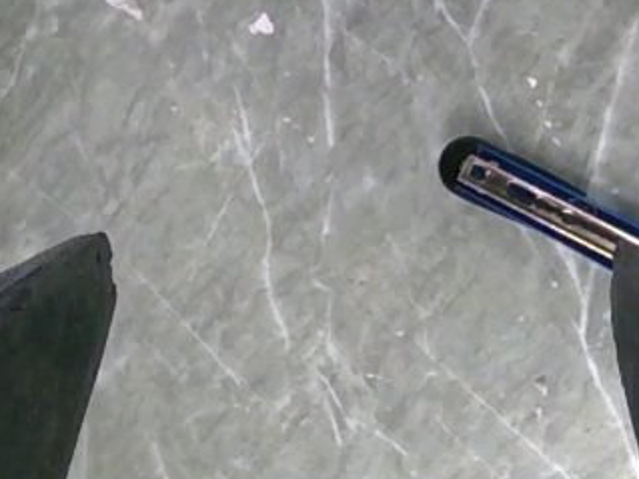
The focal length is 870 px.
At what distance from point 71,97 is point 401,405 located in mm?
235

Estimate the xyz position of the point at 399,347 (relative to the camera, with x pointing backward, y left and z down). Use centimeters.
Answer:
(-43.2, -4.0, 5.3)

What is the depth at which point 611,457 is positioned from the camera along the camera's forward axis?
40.9 cm

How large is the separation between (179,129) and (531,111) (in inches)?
7.05

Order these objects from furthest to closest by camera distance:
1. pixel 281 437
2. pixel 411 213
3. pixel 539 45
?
pixel 281 437 > pixel 411 213 > pixel 539 45

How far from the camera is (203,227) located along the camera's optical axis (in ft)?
1.485

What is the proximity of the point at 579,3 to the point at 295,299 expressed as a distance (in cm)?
20.0

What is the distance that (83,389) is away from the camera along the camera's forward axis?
0.145m

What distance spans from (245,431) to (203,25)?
210 millimetres

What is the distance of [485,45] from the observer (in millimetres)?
398

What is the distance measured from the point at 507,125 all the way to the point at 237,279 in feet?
0.518

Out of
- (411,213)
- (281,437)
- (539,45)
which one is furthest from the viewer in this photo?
(281,437)

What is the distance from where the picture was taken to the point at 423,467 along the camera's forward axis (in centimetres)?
43.7

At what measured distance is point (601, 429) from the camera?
0.409 meters

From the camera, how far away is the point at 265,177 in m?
0.439

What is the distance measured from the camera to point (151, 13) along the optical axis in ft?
1.459

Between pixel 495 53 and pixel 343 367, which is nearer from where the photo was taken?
pixel 495 53

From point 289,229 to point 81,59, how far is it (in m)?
0.144

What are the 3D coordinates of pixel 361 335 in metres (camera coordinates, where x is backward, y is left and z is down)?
(-0.436, -0.022, 0.047)

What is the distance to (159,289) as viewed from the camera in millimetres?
464

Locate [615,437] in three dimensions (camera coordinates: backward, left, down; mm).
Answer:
(-407, -140, 93)

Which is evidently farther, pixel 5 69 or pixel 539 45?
pixel 5 69

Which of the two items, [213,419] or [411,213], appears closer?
[411,213]
